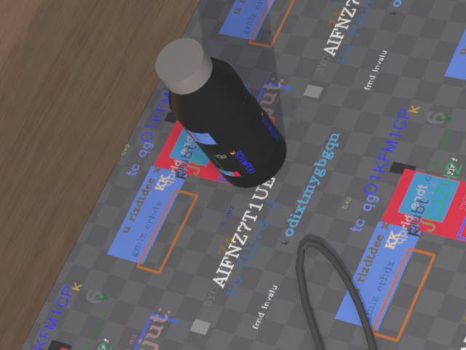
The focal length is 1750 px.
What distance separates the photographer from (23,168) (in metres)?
2.26

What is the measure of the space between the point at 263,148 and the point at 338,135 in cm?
4.9

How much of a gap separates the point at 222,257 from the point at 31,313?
111.5 cm

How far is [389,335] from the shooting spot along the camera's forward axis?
38.70 inches

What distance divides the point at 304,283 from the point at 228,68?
13.3cm

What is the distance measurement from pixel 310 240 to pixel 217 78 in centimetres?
11.2

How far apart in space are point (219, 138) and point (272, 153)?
0.152 ft

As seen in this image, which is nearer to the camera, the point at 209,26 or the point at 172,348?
the point at 172,348

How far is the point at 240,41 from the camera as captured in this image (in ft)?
3.73

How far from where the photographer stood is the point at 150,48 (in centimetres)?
227.8

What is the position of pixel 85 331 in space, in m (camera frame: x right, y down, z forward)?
(-0.090, 0.095, 1.069)

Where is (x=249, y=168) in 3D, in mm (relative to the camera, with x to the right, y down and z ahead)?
(10, -4, 1056)

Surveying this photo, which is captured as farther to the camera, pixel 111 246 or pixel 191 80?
pixel 111 246

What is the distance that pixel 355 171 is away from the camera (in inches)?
41.25

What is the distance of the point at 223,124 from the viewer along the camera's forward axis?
40.06 inches

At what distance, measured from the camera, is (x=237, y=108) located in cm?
101.7

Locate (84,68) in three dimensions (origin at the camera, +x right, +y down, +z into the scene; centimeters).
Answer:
(-19.5, -13.9, 230.7)

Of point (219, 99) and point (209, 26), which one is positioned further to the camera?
point (209, 26)

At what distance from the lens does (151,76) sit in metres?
2.25

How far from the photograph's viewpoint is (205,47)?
3.755 ft

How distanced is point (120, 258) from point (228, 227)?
0.07 meters
